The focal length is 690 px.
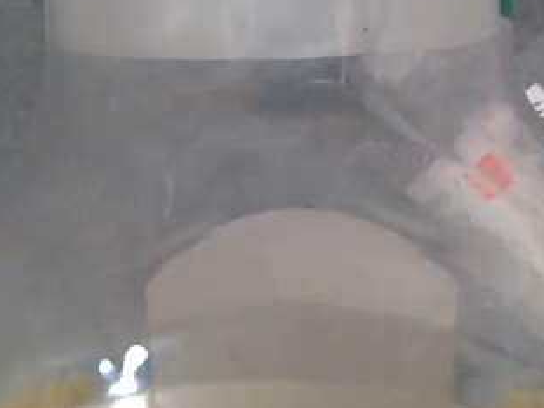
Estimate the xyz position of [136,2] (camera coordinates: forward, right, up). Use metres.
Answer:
(0.231, -0.046, 0.069)

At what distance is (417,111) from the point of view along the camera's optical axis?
231 millimetres

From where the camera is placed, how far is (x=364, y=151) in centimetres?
22.5

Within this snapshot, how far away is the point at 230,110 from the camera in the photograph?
0.229 m

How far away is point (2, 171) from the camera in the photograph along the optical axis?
220 millimetres

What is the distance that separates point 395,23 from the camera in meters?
0.236

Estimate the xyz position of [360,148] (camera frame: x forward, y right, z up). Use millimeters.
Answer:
(225, 29, 19)

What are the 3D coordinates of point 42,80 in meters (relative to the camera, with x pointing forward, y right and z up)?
(0.224, -0.075, 0.041)

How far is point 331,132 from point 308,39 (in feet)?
0.112

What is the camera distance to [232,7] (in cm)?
23.2

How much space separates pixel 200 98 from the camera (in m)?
0.230

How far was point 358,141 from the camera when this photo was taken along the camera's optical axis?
22.7 cm

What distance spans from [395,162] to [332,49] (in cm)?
4.6

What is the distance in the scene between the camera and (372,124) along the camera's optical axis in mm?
229

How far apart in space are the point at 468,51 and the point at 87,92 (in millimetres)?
132

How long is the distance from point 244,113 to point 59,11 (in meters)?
0.071

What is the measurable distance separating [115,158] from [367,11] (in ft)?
0.328

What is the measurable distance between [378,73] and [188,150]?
70mm
